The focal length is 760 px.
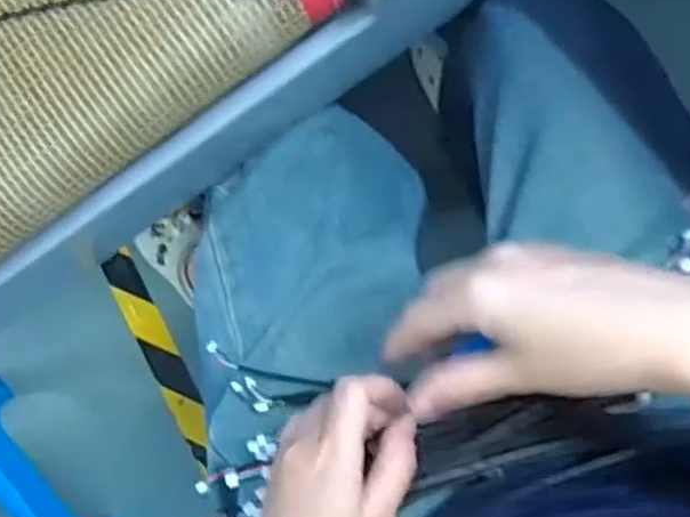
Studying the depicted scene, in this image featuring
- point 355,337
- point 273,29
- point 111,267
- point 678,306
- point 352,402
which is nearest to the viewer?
point 678,306

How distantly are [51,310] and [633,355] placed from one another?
0.877 meters

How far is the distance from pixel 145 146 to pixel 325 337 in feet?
0.532

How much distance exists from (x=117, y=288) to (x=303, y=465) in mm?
656

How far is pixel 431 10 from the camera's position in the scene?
0.544 m

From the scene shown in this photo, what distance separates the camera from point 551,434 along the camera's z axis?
0.421 m

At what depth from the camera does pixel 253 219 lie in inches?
20.76

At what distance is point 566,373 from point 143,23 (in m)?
0.270

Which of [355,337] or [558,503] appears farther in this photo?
[355,337]

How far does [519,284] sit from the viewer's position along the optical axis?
30.7cm

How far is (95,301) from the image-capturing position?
103.2cm

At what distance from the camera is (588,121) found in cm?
47.4

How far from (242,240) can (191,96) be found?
142 millimetres

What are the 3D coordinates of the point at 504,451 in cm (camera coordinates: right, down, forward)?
(8.3, 10.2, 42.3)

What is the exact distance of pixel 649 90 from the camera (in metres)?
0.499

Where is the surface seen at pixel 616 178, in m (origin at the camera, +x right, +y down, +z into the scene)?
(0.155, -0.047, 0.463)

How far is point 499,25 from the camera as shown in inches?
20.37

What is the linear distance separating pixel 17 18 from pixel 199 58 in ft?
0.344

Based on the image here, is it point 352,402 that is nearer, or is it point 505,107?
point 352,402

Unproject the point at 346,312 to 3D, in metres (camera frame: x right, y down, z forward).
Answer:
(0.000, 0.033, 0.481)

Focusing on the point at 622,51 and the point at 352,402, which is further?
the point at 622,51

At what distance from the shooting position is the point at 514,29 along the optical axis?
19.98 inches

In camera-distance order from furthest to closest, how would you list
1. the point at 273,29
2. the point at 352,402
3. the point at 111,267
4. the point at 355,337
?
the point at 111,267, the point at 355,337, the point at 273,29, the point at 352,402
